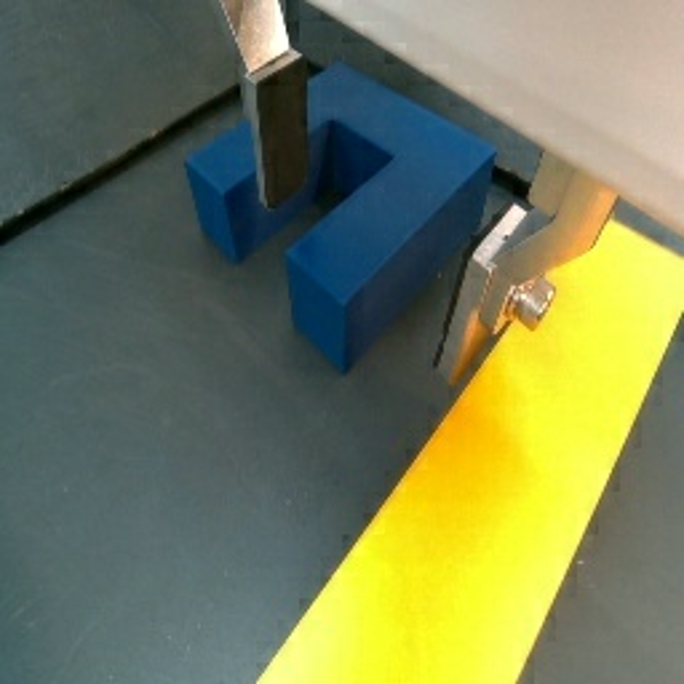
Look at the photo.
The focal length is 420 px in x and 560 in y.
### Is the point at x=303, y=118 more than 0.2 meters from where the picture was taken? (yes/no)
no

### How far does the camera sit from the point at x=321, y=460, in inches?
5.7 inches

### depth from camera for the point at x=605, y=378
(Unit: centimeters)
11.5 centimeters

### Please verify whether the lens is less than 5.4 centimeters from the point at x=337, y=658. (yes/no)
no

